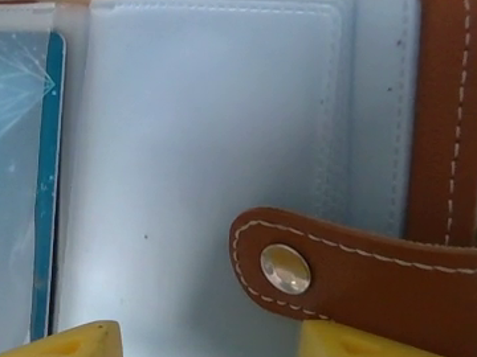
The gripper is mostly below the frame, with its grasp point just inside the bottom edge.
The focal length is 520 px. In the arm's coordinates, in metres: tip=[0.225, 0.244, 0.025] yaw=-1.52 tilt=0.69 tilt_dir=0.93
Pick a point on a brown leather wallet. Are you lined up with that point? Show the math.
Brown leather wallet: at (440, 91)
Spot straight below the gripper: (225, 337)
Error right in the image: about 0.036 m
Error up in the image: about 0.045 m
Image right, in the arm's axes = (cos(yaw), sin(yaw)) = (cos(-1.52), sin(-1.52)) = (0.051, -0.999)
Image up, in the arm's axes = (-sin(yaw), cos(yaw)) = (0.999, 0.051)
Move = error right * image right + error up * image up = 0.036 * (0.051, -0.999) + 0.045 * (0.999, 0.051) = (0.047, -0.034) m
Target = tip + move = (0.225, 0.244) + (0.047, -0.034) = (0.272, 0.210) m
Length of the move = sqrt(0.047^2 + (-0.034)^2) = 0.058 m
Lined up (within 0.02 m)? 0.058 >= 0.02, so no
